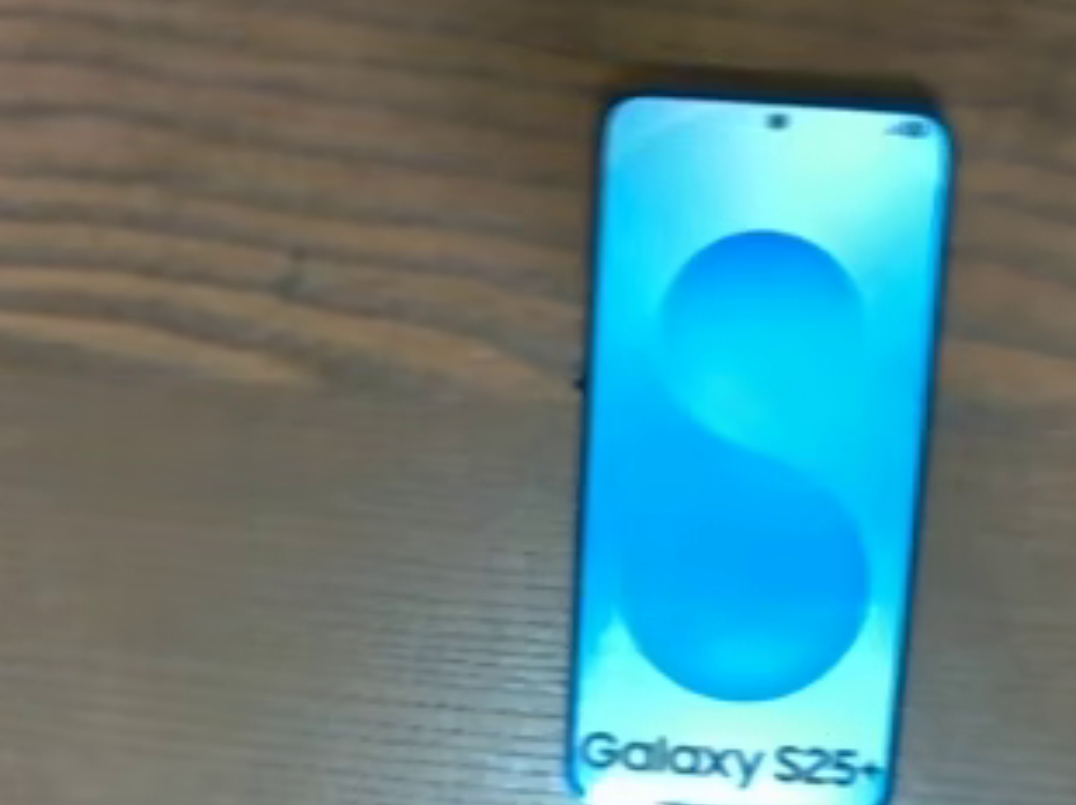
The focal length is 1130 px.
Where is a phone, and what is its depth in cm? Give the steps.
Position in the image: (772, 196)
Opposite edges: (585, 447), (921, 466)
Size in pixels = √((921 - 585)² + (466 - 447)²) = 337 px
True size ≈ 7.3 cm
Depth = focal length × true size / size in pixels = 1130 × 7.3 / 337 = 24.5 cm
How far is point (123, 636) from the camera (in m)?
0.261
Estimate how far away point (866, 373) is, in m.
0.241
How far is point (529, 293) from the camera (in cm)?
24.7
